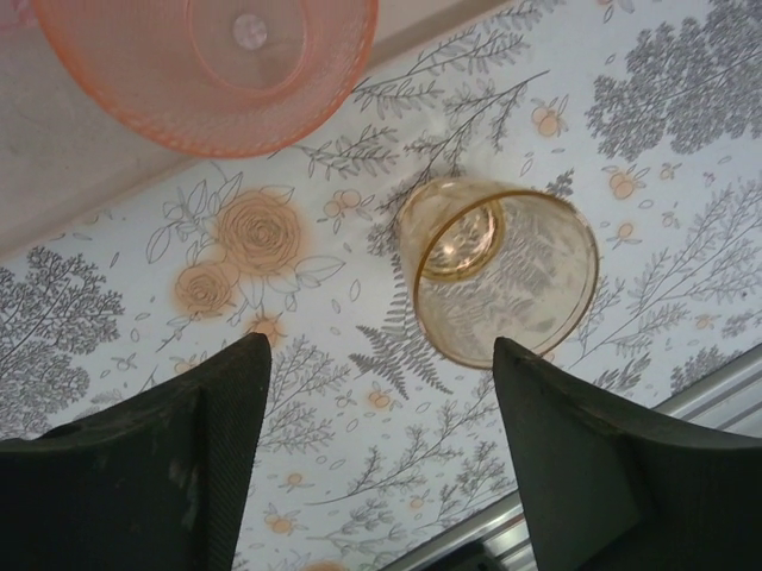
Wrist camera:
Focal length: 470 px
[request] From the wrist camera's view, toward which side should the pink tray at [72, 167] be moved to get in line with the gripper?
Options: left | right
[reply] right
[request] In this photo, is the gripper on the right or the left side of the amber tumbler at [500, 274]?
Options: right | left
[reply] left
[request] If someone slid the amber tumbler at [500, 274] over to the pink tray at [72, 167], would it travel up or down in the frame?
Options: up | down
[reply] up
